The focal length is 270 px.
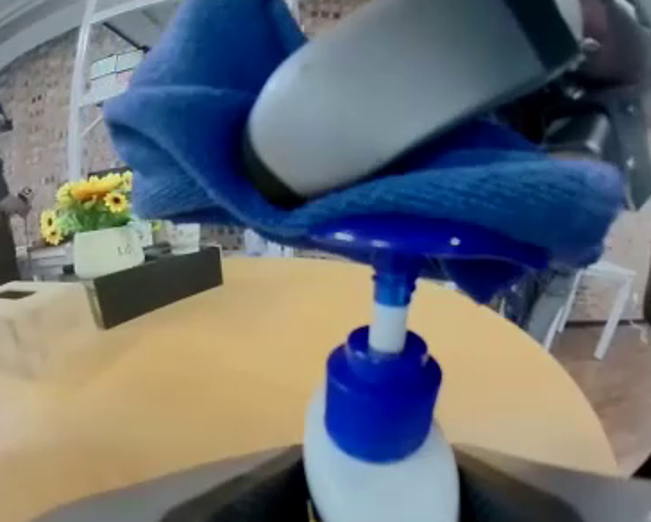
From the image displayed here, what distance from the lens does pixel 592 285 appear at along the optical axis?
1862 mm

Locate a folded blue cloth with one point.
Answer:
[410,202]

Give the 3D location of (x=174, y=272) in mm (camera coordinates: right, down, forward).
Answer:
(-262, 13, 448)

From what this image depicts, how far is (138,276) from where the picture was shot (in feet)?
1.277

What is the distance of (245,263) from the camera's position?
74.0cm

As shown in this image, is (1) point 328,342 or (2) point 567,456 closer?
(2) point 567,456

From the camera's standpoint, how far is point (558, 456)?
13.1cm

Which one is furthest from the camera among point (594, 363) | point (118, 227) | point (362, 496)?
point (594, 363)

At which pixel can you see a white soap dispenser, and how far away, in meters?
[383, 476], 0.047 meters

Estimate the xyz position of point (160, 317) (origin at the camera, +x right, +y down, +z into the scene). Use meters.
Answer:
(-0.261, 0.079, 0.392)

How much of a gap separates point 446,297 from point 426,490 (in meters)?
0.509

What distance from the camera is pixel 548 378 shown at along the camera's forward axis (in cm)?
23.4

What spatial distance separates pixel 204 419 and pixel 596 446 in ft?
1.141

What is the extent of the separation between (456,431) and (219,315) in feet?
1.177

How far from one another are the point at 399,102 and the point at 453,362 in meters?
0.305

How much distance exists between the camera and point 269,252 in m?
1.106

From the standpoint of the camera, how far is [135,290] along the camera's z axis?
1.261ft

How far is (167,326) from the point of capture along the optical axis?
362mm

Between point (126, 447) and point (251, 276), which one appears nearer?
point (126, 447)
